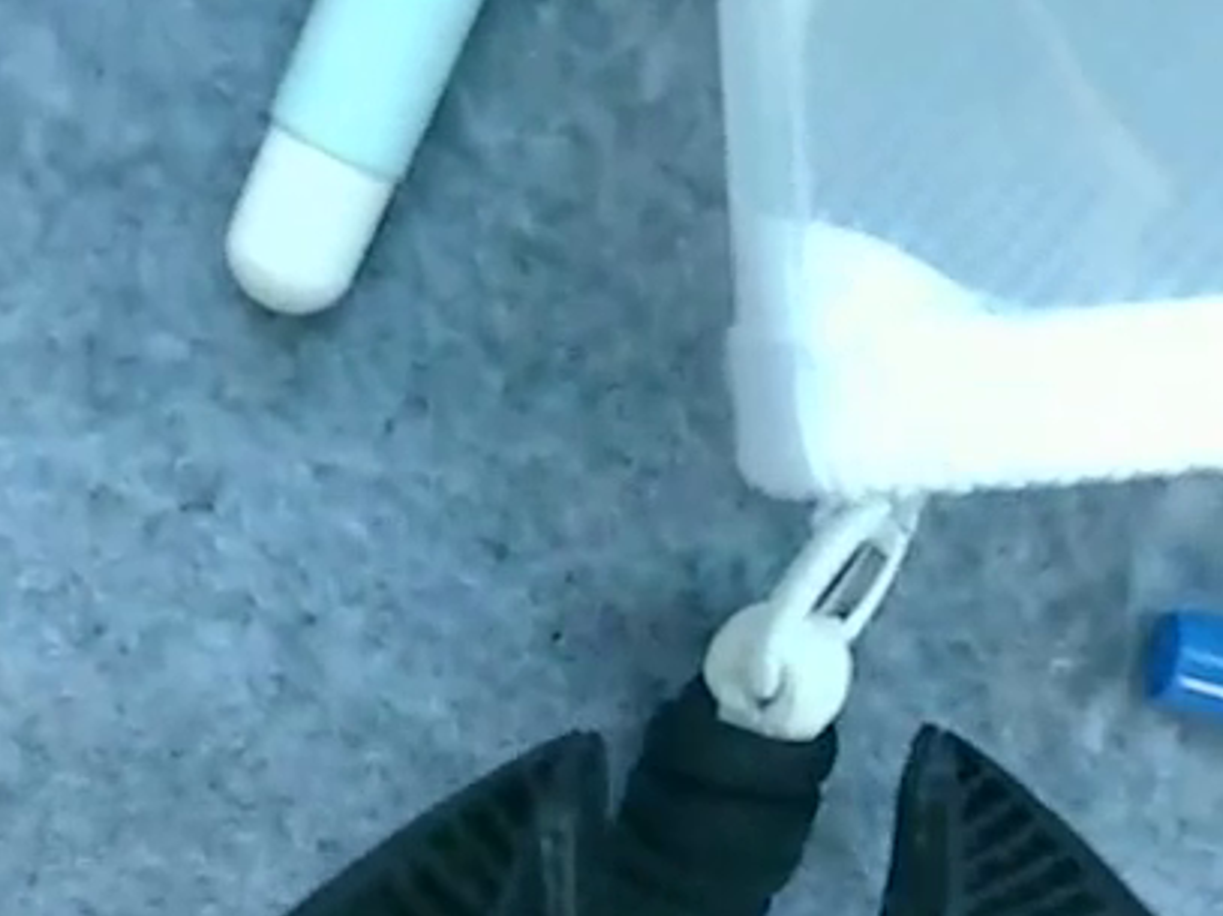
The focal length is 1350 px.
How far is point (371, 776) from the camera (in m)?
0.137
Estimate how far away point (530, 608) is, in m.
0.132
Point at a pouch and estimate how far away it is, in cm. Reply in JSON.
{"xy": [1143, 187], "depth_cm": 11.9}
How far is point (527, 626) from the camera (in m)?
0.133
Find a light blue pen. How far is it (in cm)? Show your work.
Pixel: (407, 10)
Edge pixels: (313, 8), (453, 69)
Apparent span = √((453 - 313)² + (69 - 8)²) = 153 px
Real span ≈ 1.2 cm
Distance from the camera = focal length × real span / apparent span = 1350 × 1.2 / 153 = 10.6 cm
